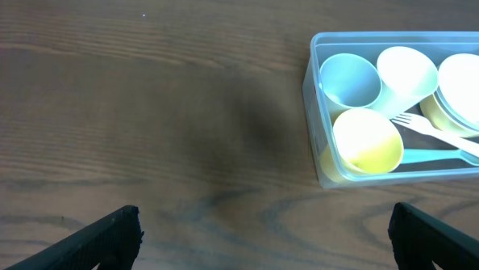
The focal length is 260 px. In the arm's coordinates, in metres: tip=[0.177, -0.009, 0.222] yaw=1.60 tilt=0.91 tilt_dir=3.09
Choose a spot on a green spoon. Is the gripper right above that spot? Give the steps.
Green spoon: at (414, 155)
Where the gripper would land: (238, 241)
Offset right in the picture ≈ 0.242 m
Offset up in the picture ≈ 0.112 m
Picture right, in the arm's axes = (cos(yaw), sin(yaw)) = (cos(1.60), sin(1.60)) = (-0.029, 1.000)
Picture up, in the arm's axes = (-sin(yaw), cos(yaw)) = (-1.000, -0.029)
Move = offset right * picture right + offset up * picture up = 0.242 * (-0.029, 1.000) + 0.112 * (-1.000, -0.029) = (-0.119, 0.239) m
New position = tip + move = (0.177, -0.009) + (-0.119, 0.239) = (0.058, 0.230) m
Length of the move = sqrt((-0.119)^2 + 0.239^2) = 0.267 m
Lined up (within 0.02 m)? 0.267 >= 0.02, so no
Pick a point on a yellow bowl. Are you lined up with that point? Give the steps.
Yellow bowl: at (366, 133)
Where the gripper would land: (238, 241)
Offset right in the picture ≈ 0.140 m
Offset up in the picture ≈ 0.113 m
Picture right, in the arm's axes = (cos(yaw), sin(yaw)) = (cos(1.60), sin(1.60)) = (-0.029, 1.000)
Picture up, in the arm's axes = (-sin(yaw), cos(yaw)) = (-1.000, -0.029)
Move = offset right * picture right + offset up * picture up = 0.140 * (-0.029, 1.000) + 0.113 * (-1.000, -0.029) = (-0.117, 0.137) m
New position = tip + move = (0.177, -0.009) + (-0.117, 0.137) = (0.060, 0.128) m
Length of the move = sqrt((-0.117)^2 + 0.137^2) = 0.180 m
Lined up (within 0.02 m)? 0.180 >= 0.02, so no
